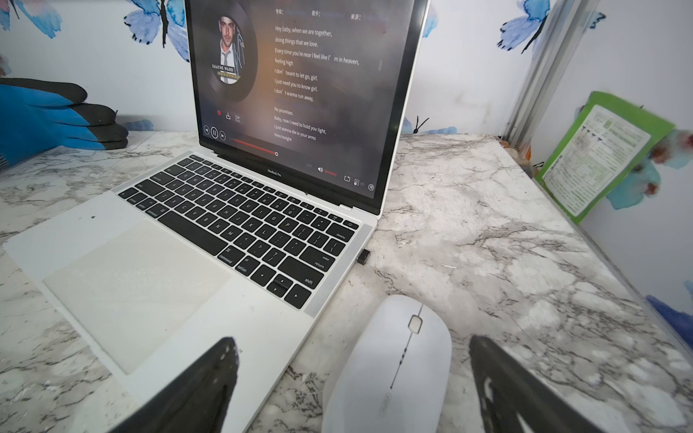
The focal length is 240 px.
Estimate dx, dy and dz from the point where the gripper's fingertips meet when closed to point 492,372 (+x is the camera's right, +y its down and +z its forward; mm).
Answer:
(50, 0, -11)

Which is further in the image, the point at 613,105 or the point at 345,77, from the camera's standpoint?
the point at 613,105

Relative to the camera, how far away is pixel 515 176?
33.7 centimetres

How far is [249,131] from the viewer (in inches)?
12.33

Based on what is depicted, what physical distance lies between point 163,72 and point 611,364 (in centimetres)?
63.0

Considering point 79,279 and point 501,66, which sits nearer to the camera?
point 79,279

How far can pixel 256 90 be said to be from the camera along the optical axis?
28.8cm

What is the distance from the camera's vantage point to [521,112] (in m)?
0.400

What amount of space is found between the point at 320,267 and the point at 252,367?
0.276ft

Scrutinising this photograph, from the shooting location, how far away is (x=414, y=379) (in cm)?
14.0

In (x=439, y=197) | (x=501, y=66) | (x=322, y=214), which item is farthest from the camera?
(x=501, y=66)

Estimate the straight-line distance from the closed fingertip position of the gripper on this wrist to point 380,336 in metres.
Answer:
0.072

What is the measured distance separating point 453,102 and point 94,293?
492 mm

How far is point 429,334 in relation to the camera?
16.3cm

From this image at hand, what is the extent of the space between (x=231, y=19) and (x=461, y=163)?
33.5cm

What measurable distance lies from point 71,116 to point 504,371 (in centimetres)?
54.5

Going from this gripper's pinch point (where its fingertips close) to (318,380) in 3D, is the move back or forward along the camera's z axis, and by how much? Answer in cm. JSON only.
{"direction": "forward", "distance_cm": 6.7}

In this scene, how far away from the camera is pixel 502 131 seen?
1.396 feet

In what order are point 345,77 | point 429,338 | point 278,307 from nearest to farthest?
1. point 429,338
2. point 278,307
3. point 345,77

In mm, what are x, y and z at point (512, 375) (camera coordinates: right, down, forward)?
(50, 46, 74)

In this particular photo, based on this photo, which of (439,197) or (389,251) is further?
(439,197)

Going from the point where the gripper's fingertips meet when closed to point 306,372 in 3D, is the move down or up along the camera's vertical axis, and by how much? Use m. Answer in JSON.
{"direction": "down", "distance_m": 0.050}

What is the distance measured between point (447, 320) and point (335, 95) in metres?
0.218

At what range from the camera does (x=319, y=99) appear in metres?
0.255

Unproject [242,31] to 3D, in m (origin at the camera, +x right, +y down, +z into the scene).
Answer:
(-0.117, -0.189, 0.266)

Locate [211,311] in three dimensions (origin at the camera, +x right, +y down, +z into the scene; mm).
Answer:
(-107, 70, 188)

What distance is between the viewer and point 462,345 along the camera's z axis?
18.0cm
